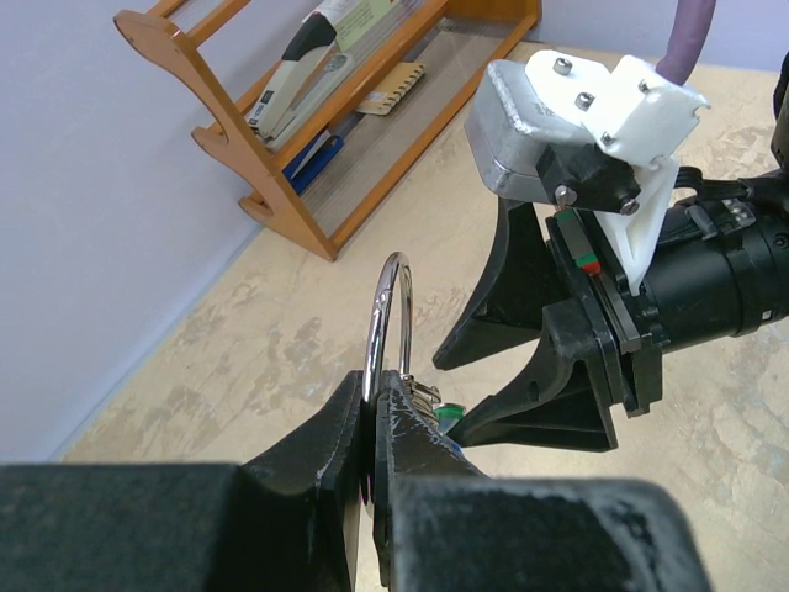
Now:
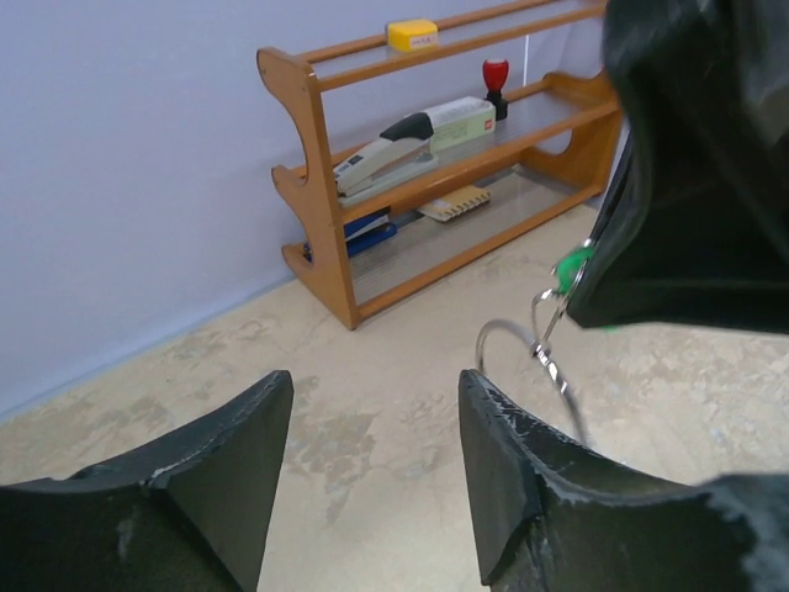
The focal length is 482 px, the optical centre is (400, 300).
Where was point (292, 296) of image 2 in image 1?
[268, 246]
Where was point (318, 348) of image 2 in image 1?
[309, 289]
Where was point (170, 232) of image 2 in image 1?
[126, 232]
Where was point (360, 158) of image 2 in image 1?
[271, 93]
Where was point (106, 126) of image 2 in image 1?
[7, 155]
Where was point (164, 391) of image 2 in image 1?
[189, 377]
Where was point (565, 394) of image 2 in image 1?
hidden
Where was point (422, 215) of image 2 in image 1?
[362, 114]
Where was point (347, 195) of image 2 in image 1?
[273, 137]
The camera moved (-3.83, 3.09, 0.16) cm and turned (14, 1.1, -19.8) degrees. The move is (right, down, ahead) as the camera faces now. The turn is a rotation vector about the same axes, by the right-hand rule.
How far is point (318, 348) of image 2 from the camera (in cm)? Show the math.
Match in image 1: (309, 289)
Lens distortion: small
Corrected for the turn = (309, 289) rotated by (-14, -1.1, 19.8) degrees = (287, 373)
Parallax in x = 287 − 318 = -31 px
Pixels from centre = 287 − 400 = -113 px
Depth = (focal length × move right − pixels from centre × move ahead) ÷ parallax = (482 × (-3.83) − (-113) × 0.16) ÷ (-31) = (-1846.06 − (-18.08)) ÷ (-31) = -1827.98 ÷ (-31) = 59.0 cm
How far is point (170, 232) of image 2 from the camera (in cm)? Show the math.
Match in image 1: (126, 232)
Lens distortion: small
Corrected for the turn = (126, 232) rotated by (-14, -1.1, 19.8) degrees = (140, 259)
Parallax in x = 140 − 170 = -30 px
Pixels from centre = 140 − 400 = -260 px
Depth = (focal length × move right − pixels from centre × move ahead) ÷ parallax = (482 × (-3.83) − (-260) × 0.16) ÷ (-30) = (-1846.06 − (-41.6)) ÷ (-30) = -1804.46 ÷ (-30) = 60.1 cm
